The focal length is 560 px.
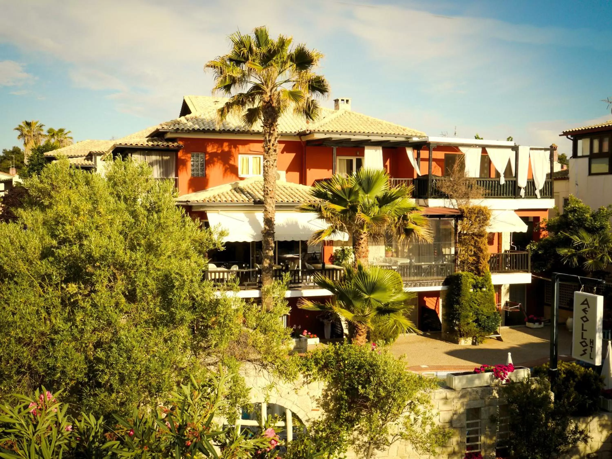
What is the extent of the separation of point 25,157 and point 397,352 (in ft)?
202

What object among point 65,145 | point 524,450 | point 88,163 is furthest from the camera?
point 65,145

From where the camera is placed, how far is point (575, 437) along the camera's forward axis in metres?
18.4

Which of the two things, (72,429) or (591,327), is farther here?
(591,327)

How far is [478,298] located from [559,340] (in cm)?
474

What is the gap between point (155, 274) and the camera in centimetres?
1361

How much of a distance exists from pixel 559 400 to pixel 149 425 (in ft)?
47.1

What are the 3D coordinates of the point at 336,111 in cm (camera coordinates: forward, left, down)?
(3250, -178, -686)

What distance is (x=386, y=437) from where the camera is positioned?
16.5m

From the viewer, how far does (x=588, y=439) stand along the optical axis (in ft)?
61.4

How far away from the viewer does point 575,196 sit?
111ft

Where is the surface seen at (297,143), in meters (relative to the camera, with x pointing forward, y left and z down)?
(29.70, 0.45, -4.57)

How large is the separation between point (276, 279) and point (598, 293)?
1620 centimetres

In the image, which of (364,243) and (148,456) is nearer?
(148,456)

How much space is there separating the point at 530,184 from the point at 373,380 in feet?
65.5

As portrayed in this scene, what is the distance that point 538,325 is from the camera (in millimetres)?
30031

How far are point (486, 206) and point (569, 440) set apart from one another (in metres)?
11.9

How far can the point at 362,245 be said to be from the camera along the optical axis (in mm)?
19125

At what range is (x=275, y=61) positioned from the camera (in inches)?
818

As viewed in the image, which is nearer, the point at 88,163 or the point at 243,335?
the point at 243,335

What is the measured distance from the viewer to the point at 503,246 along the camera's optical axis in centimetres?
3145

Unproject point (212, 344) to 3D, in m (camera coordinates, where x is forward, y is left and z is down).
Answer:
(13.47, 2.26, 2.77)

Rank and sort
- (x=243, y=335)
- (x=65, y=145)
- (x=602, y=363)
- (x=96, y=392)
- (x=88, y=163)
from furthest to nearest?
1. (x=65, y=145)
2. (x=88, y=163)
3. (x=602, y=363)
4. (x=243, y=335)
5. (x=96, y=392)
